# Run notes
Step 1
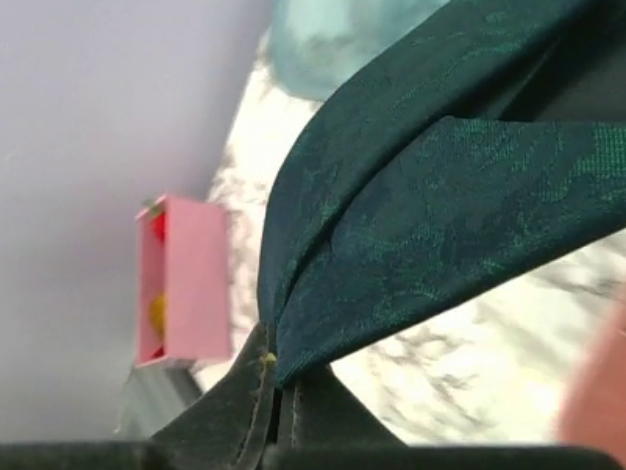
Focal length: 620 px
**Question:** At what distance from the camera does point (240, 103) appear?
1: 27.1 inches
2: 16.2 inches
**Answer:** 1

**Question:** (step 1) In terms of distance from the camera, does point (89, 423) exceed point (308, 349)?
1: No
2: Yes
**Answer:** 2

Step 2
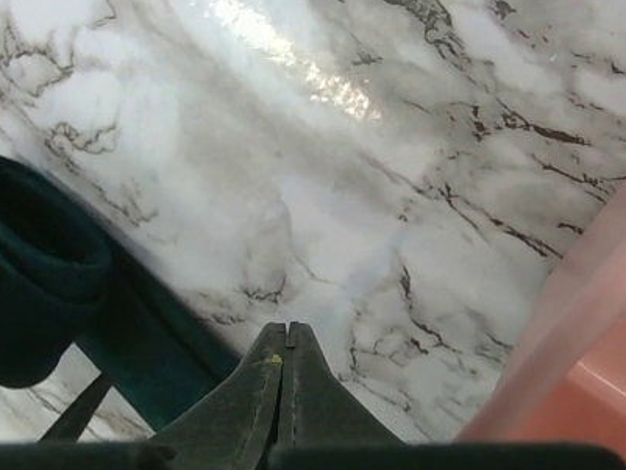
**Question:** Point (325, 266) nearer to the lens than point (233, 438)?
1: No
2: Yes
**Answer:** 1

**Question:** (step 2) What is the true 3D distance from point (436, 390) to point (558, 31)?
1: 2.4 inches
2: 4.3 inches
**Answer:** 2

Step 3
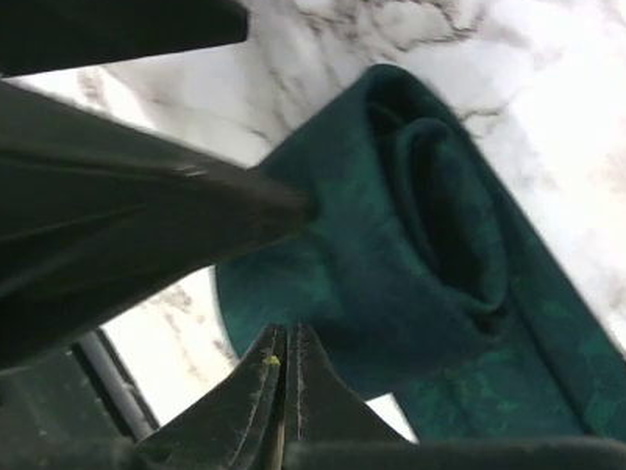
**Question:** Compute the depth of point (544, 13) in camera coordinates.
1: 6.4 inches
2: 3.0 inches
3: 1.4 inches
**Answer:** 1

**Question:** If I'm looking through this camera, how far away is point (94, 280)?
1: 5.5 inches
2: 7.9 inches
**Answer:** 1

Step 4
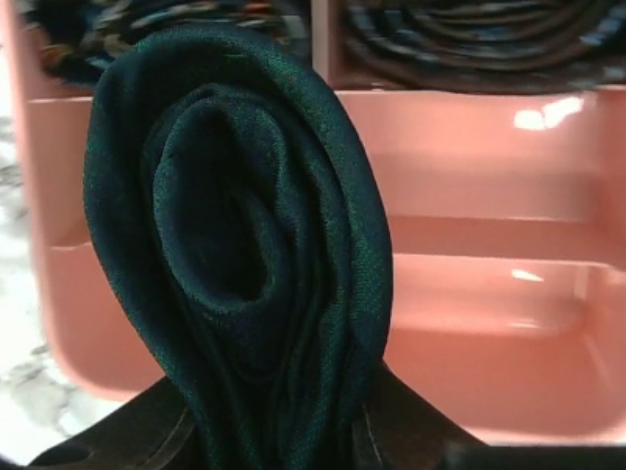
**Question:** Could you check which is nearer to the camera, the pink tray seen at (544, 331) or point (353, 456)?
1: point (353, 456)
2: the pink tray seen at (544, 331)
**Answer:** 1

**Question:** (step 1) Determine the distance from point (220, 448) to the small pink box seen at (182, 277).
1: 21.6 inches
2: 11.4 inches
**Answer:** 1

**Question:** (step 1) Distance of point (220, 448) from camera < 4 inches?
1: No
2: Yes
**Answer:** 2

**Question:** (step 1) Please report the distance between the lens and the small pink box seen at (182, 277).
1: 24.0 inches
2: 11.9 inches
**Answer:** 1

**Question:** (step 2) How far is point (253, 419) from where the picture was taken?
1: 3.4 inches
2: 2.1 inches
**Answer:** 1

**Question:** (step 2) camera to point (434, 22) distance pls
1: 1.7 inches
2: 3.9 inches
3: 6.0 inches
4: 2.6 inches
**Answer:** 3

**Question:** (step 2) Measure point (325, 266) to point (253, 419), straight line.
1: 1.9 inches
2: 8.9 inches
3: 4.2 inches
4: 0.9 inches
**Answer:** 3

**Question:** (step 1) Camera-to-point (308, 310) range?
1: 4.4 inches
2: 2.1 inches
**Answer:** 1

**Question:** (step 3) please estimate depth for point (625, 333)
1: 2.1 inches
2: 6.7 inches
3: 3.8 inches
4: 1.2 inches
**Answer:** 2

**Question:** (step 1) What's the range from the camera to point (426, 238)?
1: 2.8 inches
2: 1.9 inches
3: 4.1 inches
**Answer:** 3

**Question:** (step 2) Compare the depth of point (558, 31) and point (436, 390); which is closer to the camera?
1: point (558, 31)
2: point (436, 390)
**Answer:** 1

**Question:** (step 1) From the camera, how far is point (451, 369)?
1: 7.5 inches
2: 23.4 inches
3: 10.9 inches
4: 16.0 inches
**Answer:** 4

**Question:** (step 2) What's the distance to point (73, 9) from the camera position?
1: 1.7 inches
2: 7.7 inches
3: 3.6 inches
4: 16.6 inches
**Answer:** 2

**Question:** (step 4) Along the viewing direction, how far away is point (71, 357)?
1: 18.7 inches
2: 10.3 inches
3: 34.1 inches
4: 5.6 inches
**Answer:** 2

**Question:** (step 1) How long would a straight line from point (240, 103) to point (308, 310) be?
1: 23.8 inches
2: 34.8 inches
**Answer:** 1

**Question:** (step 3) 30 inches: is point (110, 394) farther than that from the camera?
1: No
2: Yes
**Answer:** 1

